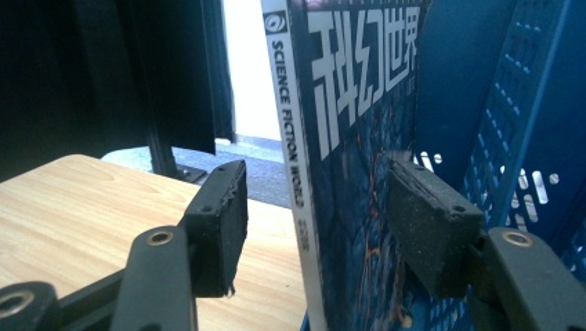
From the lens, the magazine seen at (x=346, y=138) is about 0.10 metres away.
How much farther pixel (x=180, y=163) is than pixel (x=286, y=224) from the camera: 1.39 metres.
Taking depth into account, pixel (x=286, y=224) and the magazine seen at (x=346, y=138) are 0.29 metres apart.
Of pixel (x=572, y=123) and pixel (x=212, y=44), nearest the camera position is pixel (x=572, y=123).
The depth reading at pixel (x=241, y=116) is 1.98 metres.
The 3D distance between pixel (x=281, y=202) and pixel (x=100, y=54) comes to 1.03 metres.
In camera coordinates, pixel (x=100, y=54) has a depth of 1.28 metres.
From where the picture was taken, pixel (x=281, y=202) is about 1.47 metres away.
